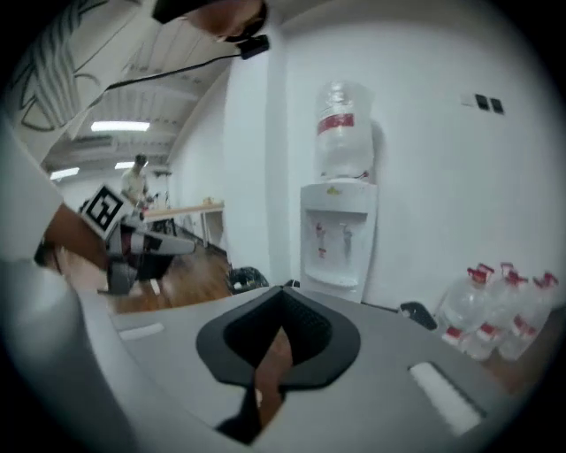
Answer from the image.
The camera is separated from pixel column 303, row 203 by 0.560m.
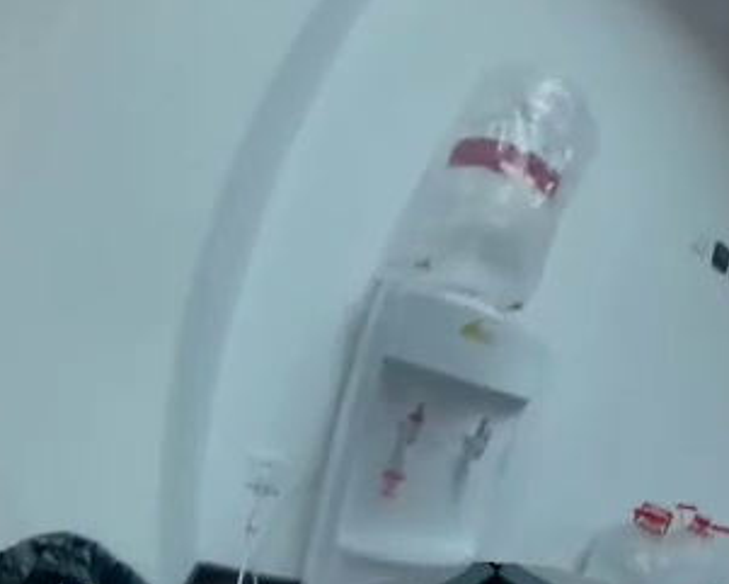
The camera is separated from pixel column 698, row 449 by 0.819m.
